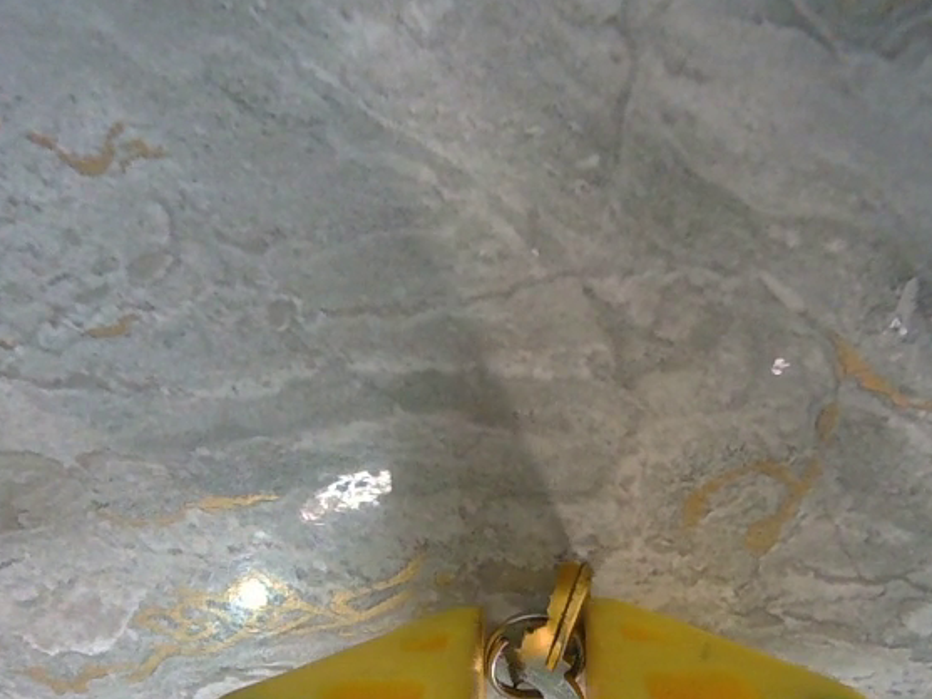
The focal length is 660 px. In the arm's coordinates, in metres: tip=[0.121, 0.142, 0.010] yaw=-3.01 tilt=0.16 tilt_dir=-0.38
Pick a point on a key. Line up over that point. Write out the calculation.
Key: at (546, 659)
Going straight down, the gripper lands at: (536, 635)
Error right in the image ≈ 0.002 m
Error up in the image ≈ -0.001 m
Image right, in the arm's axes = (cos(yaw), sin(yaw)) = (cos(-3.01), sin(-3.01)) = (-0.991, -0.131)
Image up, in the arm's axes = (-sin(yaw), cos(yaw)) = (0.131, -0.991)
Move = error right · image right + error up · image up = 0.002 · (-0.991, -0.131) + (-0.001) · (0.131, -0.991) = (-0.002, 0.001) m
Goal = tip + move = (0.121, 0.142) + (-0.002, 0.001) = (0.119, 0.143) m
Distance to move = √((-0.002)² + 0.001²) = 0.002 m
Lined up already (within 0.02 m)? 0.002 < 0.02, so yes
